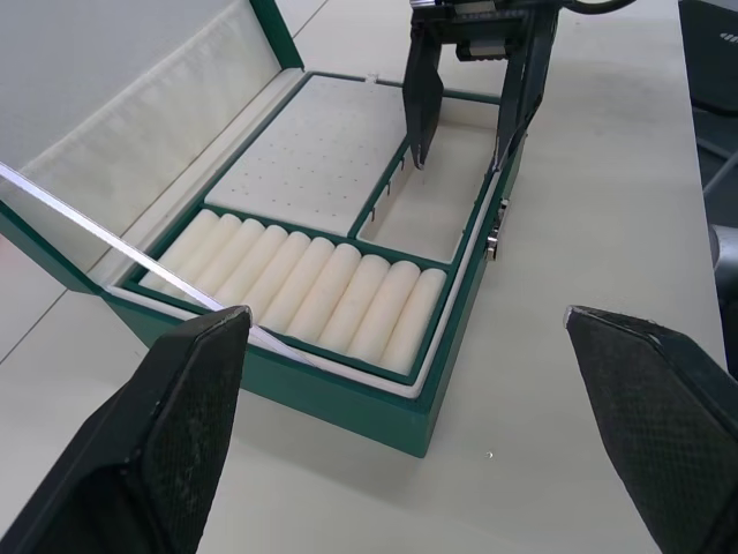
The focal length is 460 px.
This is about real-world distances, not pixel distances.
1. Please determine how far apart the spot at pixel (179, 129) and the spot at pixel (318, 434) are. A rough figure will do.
That's roughly 20 cm.
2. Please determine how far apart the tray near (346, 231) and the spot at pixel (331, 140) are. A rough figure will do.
That's roughly 8 cm.
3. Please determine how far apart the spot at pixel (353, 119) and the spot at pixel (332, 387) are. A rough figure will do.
That's roughly 18 cm.
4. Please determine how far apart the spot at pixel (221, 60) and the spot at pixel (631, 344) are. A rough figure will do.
That's roughly 31 cm.
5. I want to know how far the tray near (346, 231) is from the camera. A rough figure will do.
Maybe 24 cm.
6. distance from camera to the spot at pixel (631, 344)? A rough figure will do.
Close to 8 cm.
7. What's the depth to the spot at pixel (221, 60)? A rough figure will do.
I'd say 30 cm.
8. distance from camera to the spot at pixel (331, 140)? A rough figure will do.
About 29 cm from the camera.
